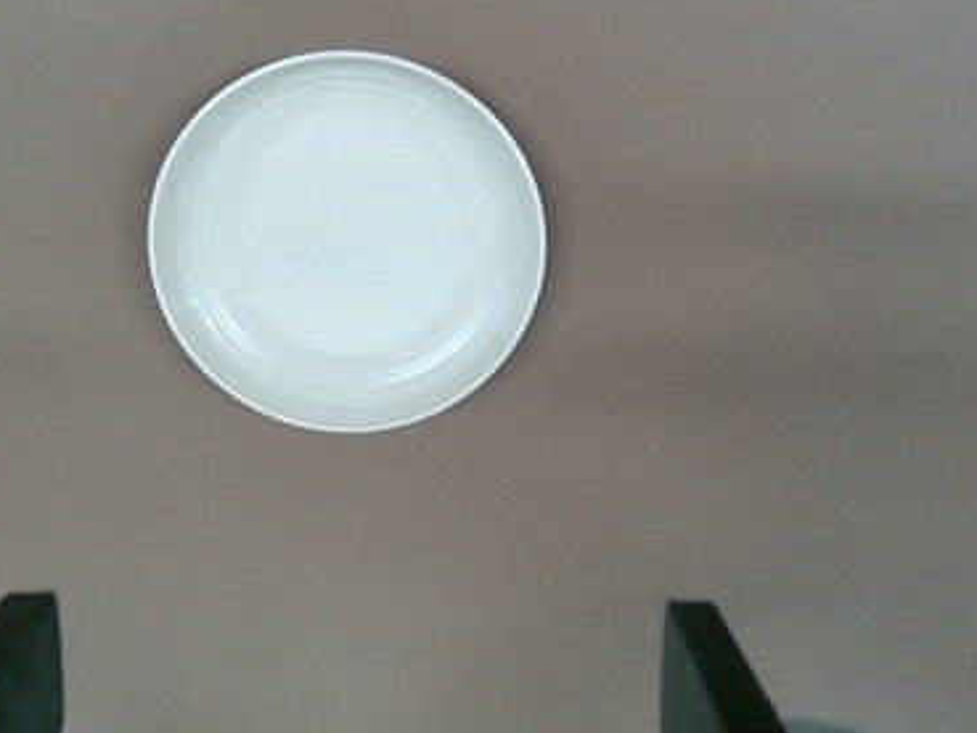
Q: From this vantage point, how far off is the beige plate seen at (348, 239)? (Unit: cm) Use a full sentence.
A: The camera is separated from the beige plate seen at (348, 239) by 53 centimeters.
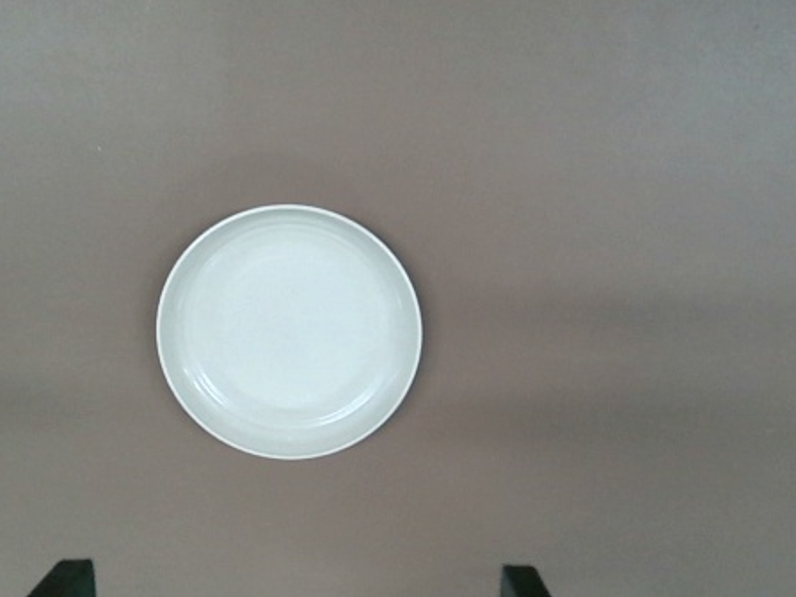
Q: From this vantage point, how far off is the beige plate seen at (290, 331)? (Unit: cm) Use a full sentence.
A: The camera is separated from the beige plate seen at (290, 331) by 54 centimeters.
